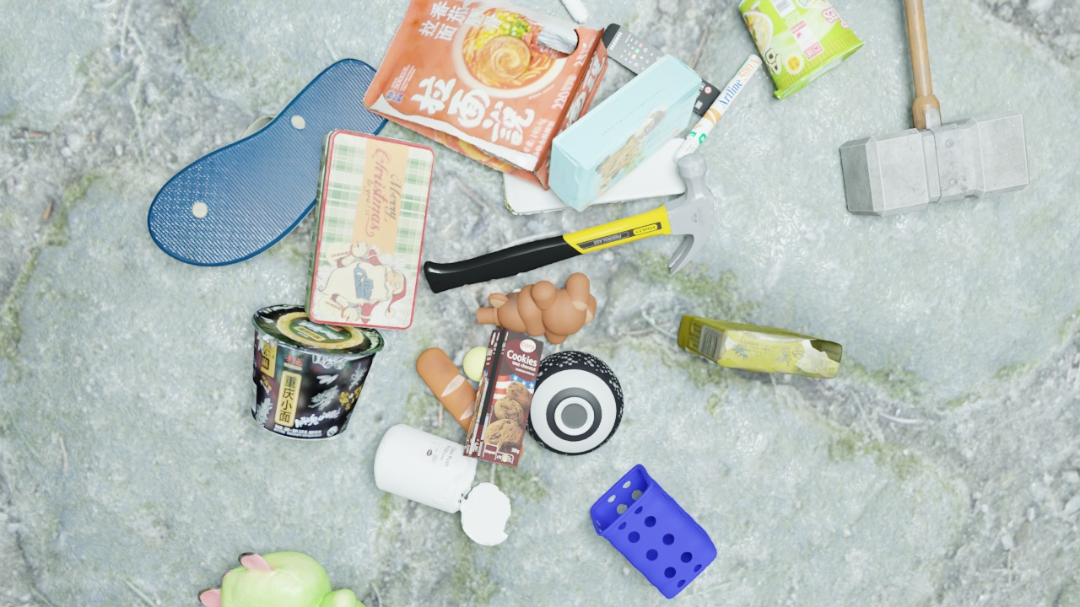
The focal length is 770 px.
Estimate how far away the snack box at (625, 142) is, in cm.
78.9
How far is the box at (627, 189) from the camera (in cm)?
84.9
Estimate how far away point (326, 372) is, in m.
0.781
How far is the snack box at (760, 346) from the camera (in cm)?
80.3
